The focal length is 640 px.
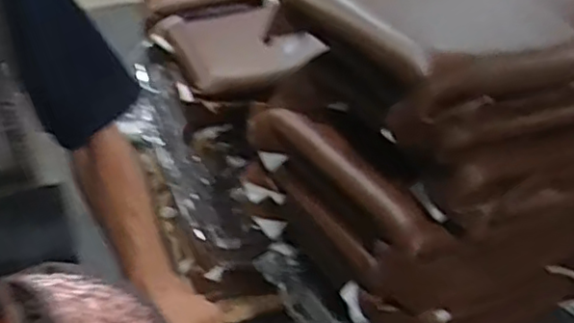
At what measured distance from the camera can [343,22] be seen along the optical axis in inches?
38.36

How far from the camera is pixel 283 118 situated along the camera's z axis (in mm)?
1152

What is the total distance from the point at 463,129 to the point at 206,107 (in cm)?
90.9

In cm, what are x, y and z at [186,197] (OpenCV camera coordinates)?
(-34.3, 12.3, 215.3)

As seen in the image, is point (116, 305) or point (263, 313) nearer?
point (116, 305)

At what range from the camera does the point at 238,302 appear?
6.750 ft

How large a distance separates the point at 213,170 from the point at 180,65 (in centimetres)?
34.2

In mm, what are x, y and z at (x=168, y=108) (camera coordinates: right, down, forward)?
(-435, -187, 2340)

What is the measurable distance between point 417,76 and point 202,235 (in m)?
1.263

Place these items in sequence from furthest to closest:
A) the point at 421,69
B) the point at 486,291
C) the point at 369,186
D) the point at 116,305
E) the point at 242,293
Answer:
the point at 242,293 → the point at 486,291 → the point at 369,186 → the point at 421,69 → the point at 116,305

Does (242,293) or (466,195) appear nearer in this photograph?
(466,195)

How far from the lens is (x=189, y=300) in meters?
0.663

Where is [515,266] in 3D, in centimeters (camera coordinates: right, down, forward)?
(42.5, 20.0, 122.7)

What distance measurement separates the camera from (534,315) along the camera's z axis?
127.1cm

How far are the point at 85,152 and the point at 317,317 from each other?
0.679 metres

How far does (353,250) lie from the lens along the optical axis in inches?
43.14

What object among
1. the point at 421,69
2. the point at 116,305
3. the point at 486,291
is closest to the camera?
the point at 116,305

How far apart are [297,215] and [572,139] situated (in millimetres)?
479

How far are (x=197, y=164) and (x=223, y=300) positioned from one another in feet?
1.621

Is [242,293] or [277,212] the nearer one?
[277,212]

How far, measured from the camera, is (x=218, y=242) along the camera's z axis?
76.37 inches

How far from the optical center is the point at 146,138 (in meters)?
2.389

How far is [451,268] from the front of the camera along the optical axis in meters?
1.166
